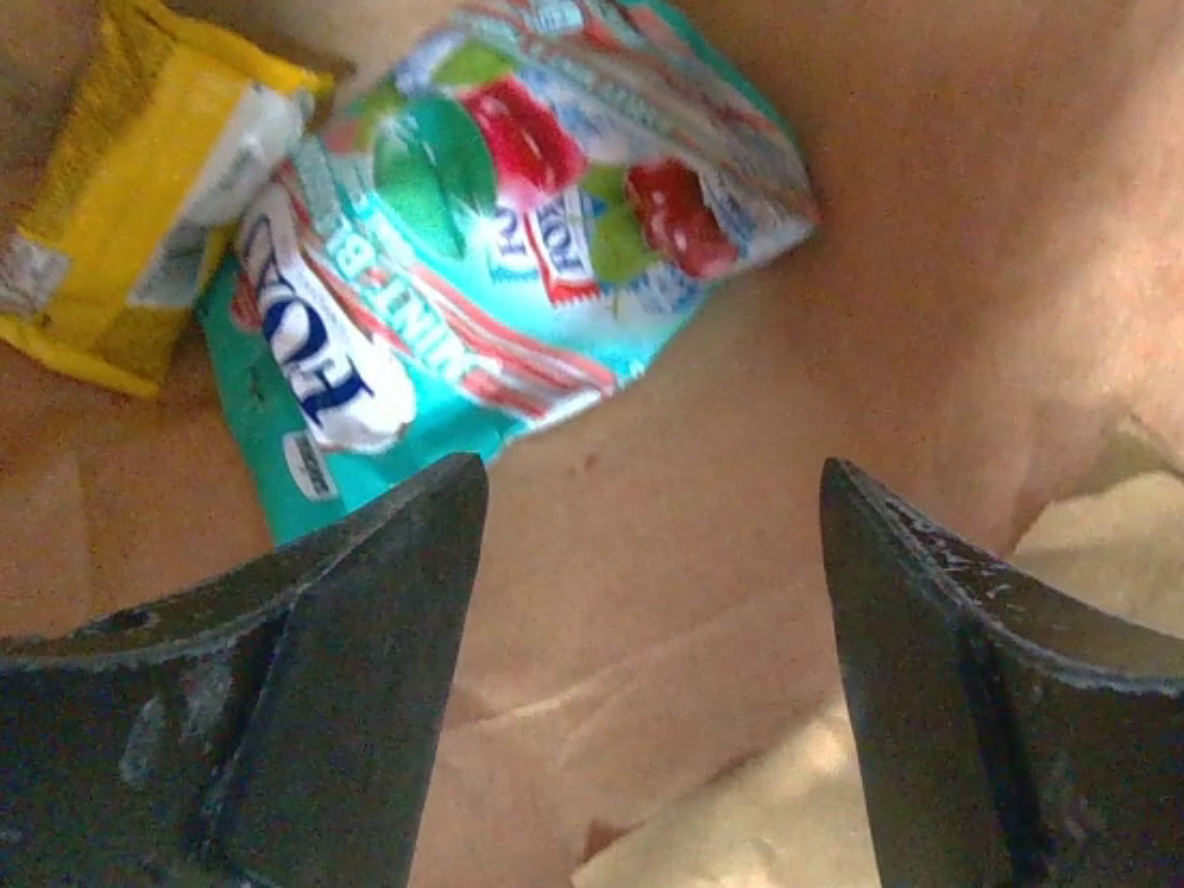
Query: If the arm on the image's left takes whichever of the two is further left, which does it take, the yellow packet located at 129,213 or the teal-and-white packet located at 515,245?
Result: the yellow packet
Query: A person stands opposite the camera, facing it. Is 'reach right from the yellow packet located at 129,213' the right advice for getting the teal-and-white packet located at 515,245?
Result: no
